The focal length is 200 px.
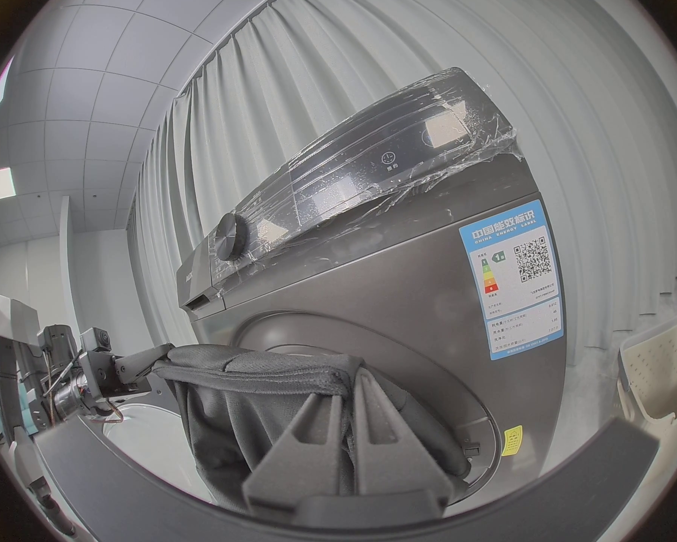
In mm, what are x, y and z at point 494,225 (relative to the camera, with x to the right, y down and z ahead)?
(108, -31, 110)

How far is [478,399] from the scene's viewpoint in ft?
0.448

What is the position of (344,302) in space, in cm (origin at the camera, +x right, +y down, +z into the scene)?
(0.6, 2.9, 17.6)

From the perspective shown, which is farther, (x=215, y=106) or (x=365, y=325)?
(x=215, y=106)

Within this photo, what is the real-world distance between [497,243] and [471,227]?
0.022 metres

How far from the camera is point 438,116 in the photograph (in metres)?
0.108

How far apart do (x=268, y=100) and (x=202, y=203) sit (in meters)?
0.754

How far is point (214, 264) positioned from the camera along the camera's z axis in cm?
25.9

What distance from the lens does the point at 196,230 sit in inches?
44.30

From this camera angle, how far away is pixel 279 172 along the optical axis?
19.0cm

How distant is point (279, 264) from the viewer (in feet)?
0.649

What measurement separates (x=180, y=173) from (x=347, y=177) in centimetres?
165.5

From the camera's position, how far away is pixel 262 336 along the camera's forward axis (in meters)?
0.258

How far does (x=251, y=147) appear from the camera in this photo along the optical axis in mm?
887

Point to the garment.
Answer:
(261, 405)

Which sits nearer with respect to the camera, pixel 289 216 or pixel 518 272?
pixel 518 272

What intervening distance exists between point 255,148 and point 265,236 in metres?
0.963

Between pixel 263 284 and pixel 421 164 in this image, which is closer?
pixel 421 164
